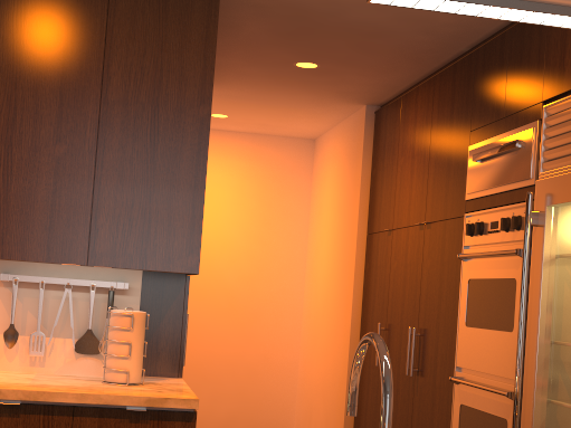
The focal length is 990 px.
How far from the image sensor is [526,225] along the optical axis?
379 centimetres

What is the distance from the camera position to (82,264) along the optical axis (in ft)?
12.8

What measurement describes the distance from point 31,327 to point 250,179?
395 cm

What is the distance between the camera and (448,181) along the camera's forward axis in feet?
16.2

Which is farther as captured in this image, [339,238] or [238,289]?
[238,289]

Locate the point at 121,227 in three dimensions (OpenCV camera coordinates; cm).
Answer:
(-65, 5, 394)

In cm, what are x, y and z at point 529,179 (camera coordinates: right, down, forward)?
(97, -14, 396)

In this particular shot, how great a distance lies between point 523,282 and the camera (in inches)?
148

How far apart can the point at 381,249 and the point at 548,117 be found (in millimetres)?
2288

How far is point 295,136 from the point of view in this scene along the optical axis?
7.98m

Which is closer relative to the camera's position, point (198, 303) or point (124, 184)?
point (124, 184)

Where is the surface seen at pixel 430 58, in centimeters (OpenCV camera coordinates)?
(75, -80, 517)

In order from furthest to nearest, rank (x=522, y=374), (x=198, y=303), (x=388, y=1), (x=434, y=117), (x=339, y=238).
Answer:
(x=198, y=303)
(x=339, y=238)
(x=434, y=117)
(x=522, y=374)
(x=388, y=1)

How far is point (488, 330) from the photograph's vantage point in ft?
13.8

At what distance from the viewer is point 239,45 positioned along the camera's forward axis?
5184 mm

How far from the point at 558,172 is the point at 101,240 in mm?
1783

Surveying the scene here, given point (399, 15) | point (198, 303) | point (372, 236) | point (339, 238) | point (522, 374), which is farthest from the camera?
point (198, 303)

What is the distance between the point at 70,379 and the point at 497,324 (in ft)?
5.82

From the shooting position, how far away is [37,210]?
3.89m

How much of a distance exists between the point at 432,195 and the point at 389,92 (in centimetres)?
110

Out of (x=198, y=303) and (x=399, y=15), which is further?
(x=198, y=303)

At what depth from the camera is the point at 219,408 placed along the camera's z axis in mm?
7771

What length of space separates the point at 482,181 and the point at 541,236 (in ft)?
2.38
